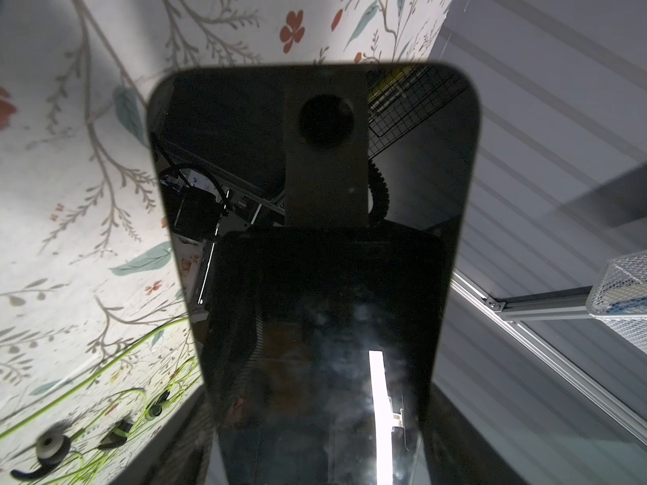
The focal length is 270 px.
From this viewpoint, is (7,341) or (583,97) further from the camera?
(583,97)

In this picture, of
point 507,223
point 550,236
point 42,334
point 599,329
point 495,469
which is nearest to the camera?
point 495,469

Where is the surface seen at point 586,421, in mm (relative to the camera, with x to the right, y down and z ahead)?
(656, 420, 705)

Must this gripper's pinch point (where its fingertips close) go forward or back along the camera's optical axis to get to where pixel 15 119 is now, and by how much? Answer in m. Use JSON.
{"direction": "back", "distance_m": 0.031}

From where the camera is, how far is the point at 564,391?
2.368ft

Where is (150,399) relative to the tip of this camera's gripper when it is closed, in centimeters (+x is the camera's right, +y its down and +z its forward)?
(-17.5, 10.1, 17.7)

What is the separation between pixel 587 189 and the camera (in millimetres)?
383

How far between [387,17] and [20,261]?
0.23 meters

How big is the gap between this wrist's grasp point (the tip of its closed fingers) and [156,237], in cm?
10.2

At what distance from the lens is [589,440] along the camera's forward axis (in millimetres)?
697

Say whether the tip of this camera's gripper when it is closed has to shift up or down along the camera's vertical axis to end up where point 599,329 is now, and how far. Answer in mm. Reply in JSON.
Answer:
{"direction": "down", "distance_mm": 111}

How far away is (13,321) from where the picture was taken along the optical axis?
95mm

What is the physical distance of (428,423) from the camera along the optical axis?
3.34 inches

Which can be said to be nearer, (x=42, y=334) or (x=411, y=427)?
(x=411, y=427)

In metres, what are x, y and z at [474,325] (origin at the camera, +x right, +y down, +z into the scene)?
(0.411, 0.212, 0.760)

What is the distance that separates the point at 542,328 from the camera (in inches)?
27.12

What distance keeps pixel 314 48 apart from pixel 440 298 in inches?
5.44

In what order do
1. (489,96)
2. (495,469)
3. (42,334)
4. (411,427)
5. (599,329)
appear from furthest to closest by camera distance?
(599,329), (489,96), (42,334), (411,427), (495,469)

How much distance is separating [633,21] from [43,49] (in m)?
0.41

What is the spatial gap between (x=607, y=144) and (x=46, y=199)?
49.5 cm

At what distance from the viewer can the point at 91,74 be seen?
0.234 ft

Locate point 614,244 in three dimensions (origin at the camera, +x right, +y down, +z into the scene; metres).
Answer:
(0.424, 0.003, 0.415)

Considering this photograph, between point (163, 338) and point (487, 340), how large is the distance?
0.80m

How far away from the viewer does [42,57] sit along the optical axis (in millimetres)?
61

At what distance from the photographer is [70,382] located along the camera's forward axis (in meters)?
0.15

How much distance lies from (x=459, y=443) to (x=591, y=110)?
0.41 metres

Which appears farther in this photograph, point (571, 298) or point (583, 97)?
point (571, 298)
